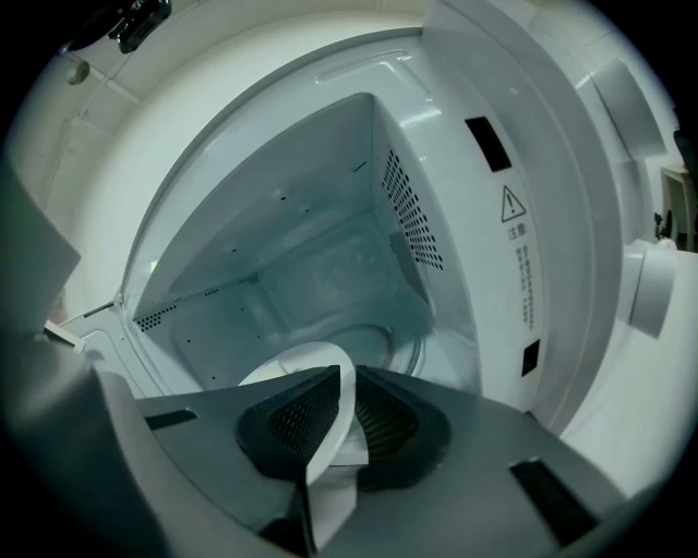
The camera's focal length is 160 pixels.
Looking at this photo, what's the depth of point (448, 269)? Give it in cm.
6.6

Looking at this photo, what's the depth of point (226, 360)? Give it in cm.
21.4

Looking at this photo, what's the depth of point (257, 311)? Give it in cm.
32.5

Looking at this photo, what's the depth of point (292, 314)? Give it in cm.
36.3

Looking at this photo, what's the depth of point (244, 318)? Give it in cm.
29.3

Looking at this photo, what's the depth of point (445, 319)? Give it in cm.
10.3

